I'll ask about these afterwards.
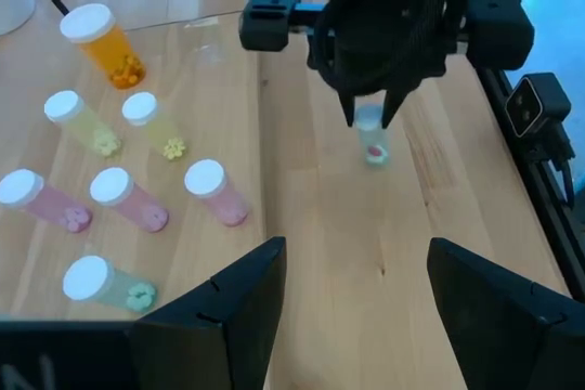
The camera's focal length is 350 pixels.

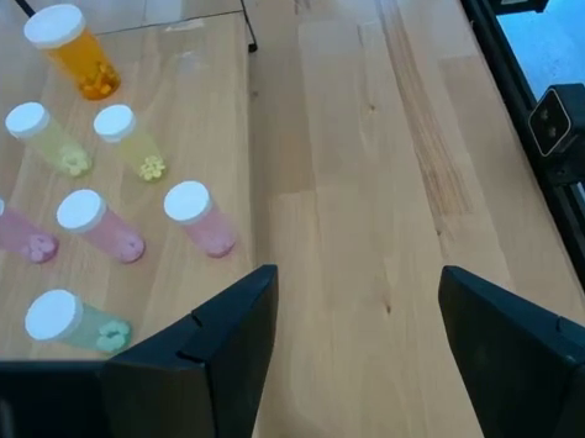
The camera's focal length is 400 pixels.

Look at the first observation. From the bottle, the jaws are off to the right as seen in the photo.
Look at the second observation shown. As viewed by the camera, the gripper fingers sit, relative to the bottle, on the right.
